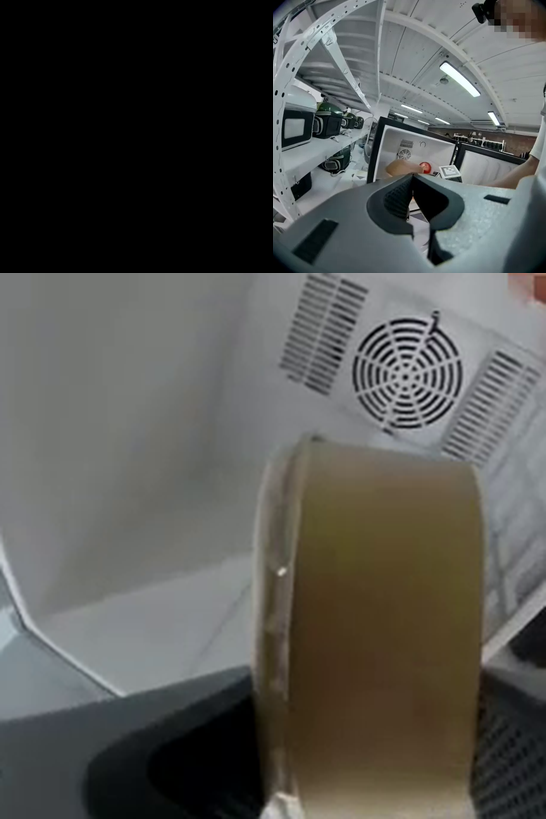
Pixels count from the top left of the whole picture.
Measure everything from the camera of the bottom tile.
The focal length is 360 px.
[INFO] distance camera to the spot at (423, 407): 0.228 metres
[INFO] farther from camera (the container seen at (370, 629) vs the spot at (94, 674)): The spot at (94, 674)
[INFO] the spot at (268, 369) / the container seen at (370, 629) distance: 0.259 metres
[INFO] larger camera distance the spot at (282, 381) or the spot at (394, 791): The spot at (282, 381)
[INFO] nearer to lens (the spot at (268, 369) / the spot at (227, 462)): The spot at (268, 369)
